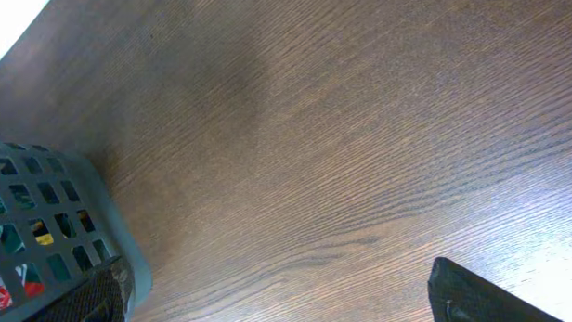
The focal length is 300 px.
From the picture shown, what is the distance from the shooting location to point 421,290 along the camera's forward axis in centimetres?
25.7

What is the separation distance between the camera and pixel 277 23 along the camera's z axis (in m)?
0.278

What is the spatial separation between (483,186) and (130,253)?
35.5 centimetres

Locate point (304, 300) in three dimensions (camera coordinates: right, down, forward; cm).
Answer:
(1.7, 13.5, 29.0)

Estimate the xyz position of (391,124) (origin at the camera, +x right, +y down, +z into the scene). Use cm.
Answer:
(8.8, -3.0, 25.4)

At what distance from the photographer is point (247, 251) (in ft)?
1.001

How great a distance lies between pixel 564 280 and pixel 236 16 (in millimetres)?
348

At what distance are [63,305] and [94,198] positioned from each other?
316 millimetres

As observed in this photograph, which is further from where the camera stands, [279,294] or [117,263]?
[279,294]

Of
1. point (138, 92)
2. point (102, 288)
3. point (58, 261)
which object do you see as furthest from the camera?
point (138, 92)

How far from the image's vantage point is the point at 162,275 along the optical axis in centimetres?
34.2

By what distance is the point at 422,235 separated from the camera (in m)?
0.253

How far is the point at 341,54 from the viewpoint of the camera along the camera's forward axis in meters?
0.262

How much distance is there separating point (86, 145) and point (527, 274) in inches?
18.21

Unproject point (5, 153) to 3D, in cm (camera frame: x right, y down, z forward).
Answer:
(-26.4, -0.7, 27.6)

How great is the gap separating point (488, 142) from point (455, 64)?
0.066 metres

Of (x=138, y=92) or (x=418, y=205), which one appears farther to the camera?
(x=138, y=92)

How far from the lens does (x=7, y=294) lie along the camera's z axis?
221mm

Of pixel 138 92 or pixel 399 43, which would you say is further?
pixel 138 92

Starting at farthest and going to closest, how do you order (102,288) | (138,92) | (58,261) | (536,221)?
(138,92) > (58,261) > (536,221) > (102,288)

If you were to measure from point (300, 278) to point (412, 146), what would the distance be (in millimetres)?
160

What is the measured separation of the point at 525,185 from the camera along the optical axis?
0.228 m

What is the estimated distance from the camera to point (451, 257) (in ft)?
0.811
